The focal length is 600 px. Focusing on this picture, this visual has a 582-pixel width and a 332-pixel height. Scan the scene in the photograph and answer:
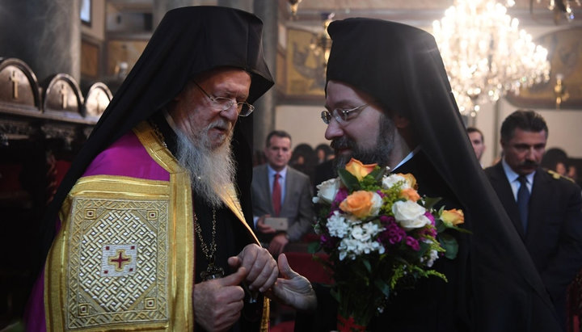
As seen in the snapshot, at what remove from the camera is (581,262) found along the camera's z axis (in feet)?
13.0

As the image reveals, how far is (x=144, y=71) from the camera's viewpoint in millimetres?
2393

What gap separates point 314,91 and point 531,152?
1599cm

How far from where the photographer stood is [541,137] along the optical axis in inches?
167

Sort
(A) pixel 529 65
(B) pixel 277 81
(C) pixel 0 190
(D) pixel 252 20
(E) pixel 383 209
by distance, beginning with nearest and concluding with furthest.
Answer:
1. (E) pixel 383 209
2. (D) pixel 252 20
3. (C) pixel 0 190
4. (A) pixel 529 65
5. (B) pixel 277 81

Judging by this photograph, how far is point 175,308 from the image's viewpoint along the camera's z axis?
2154 mm

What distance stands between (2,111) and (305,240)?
11.0 feet

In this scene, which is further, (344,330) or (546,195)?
(546,195)

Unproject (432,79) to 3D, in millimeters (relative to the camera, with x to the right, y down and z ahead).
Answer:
(491, -299, 2084)

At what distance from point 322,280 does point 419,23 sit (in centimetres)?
1633

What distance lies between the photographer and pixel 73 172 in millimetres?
2229

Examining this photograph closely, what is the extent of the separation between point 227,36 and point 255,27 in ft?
0.76

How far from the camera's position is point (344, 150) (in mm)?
2312

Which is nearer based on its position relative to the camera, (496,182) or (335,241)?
(335,241)

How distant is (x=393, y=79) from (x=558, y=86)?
542 inches

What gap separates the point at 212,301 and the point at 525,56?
10.3 meters

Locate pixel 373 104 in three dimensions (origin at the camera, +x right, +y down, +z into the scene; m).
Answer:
(0.30, -0.23, 2.24)

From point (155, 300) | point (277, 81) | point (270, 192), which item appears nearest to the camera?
point (155, 300)

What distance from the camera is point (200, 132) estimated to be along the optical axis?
2576mm

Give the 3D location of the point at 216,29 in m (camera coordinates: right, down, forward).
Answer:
(-0.32, -0.58, 2.58)

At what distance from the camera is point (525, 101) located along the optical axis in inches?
741

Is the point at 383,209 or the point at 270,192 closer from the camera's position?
the point at 383,209

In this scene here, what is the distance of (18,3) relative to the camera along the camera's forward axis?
4.81m
